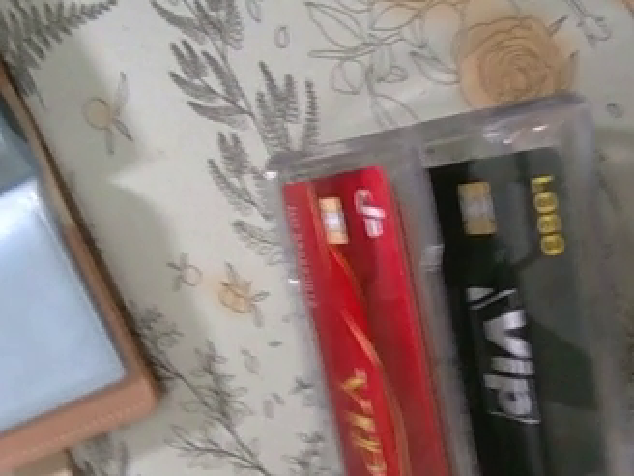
From the look of it, the credit cards at <370, 355> are 177 millimeters from the camera.
Along the camera's viewing axis, the point at <312, 16> is 204 millimeters out.
The Euclidean distance from the point at <312, 16> to the credit cards at <370, 355> measures 90 millimeters.
The estimated depth of the point at <153, 316> from the camera is 228 millimeters.
Of the point at <186, 322> and the point at <375, 289>, the one sitting further away is the point at <186, 322>.
